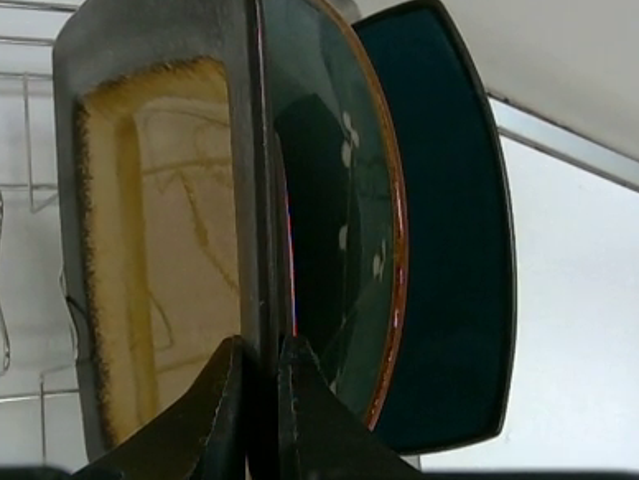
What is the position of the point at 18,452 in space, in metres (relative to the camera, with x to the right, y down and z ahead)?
(-0.157, 0.111, 0.328)

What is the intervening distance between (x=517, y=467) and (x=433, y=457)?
2.72 inches

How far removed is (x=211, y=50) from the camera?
5.94 inches

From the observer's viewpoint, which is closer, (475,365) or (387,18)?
(475,365)

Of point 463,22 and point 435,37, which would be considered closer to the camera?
point 435,37

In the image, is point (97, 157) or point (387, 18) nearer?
point (97, 157)

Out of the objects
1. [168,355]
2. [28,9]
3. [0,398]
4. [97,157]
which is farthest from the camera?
[28,9]

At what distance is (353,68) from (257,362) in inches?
4.30

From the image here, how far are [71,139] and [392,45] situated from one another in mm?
129

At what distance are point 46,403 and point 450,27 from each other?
27.1 centimetres

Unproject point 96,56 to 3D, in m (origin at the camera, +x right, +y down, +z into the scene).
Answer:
(-0.075, -0.061, 0.216)

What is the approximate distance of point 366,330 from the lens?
19.1cm

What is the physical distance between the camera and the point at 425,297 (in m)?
0.241

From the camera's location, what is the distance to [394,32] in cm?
25.8

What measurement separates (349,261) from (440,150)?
2.70 inches

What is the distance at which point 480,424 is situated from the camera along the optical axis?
0.736 ft

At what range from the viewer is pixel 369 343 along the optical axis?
0.190 metres

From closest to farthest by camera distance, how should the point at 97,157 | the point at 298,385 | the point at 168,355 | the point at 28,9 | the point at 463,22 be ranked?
the point at 298,385 < the point at 168,355 < the point at 97,157 < the point at 28,9 < the point at 463,22

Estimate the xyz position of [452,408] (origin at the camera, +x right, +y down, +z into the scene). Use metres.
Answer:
(0.047, 0.060, 0.231)

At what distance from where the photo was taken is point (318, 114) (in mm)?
211

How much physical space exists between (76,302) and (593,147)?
44.5 centimetres

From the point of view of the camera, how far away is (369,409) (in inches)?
7.46

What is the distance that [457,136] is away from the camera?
0.239m
